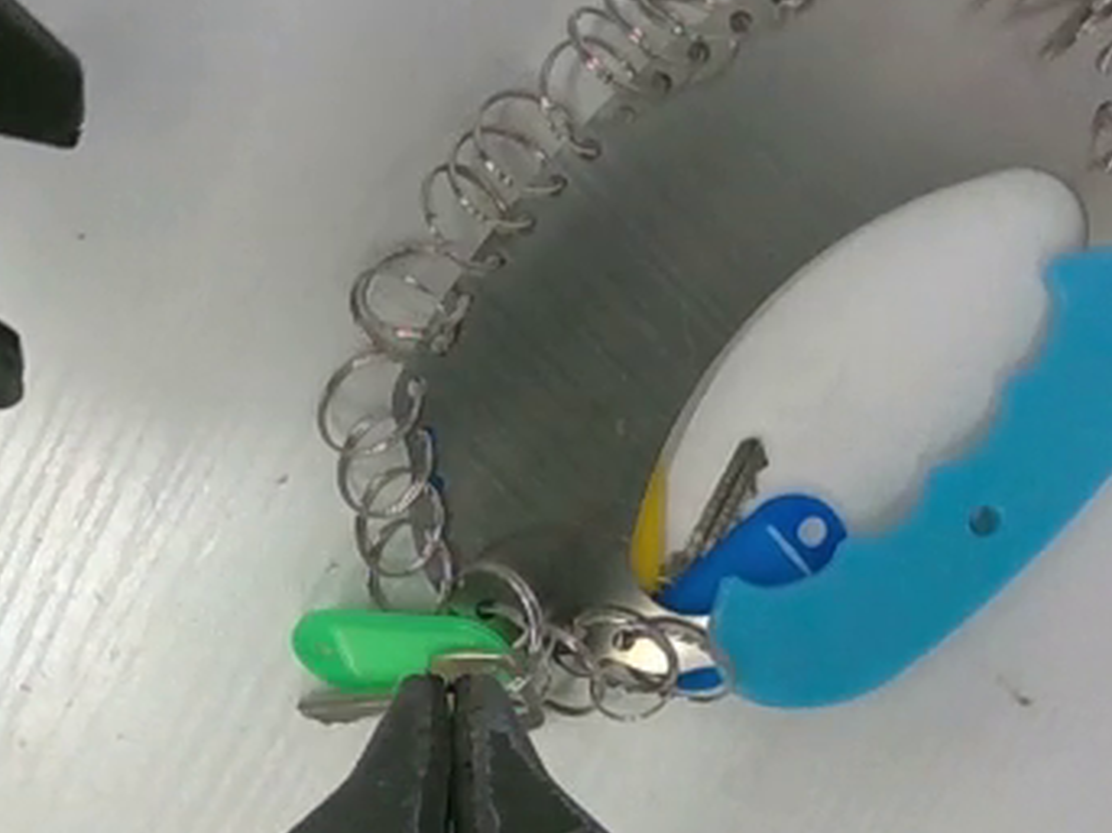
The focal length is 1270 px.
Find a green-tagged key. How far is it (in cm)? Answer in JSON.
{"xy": [358, 649], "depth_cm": 25.3}
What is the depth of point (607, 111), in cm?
25.3
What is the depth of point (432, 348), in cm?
25.8
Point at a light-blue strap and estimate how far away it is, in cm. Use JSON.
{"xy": [818, 640], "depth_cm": 25.3}
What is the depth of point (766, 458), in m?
0.259
